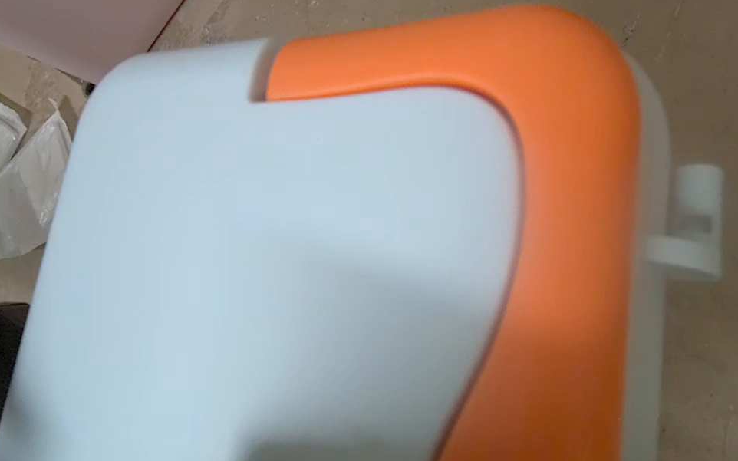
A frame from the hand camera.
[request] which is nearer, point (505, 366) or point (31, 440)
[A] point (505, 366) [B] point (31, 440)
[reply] A
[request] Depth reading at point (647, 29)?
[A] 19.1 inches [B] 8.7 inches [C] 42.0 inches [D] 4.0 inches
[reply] B
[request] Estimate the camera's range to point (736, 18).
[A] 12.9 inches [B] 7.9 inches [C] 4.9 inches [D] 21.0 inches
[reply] B
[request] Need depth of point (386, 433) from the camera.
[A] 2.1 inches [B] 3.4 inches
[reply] B
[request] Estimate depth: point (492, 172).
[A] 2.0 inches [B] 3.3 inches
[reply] B
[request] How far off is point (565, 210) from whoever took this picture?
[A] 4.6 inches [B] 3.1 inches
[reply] B
